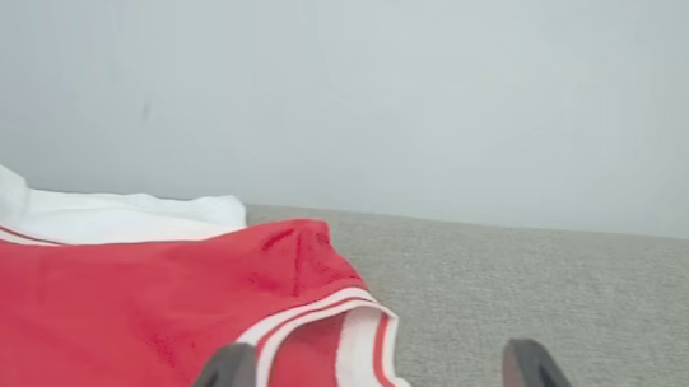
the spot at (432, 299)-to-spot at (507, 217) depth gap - 9 inches
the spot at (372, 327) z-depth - 9 inches
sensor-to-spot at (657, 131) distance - 18 inches
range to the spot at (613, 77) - 18 inches
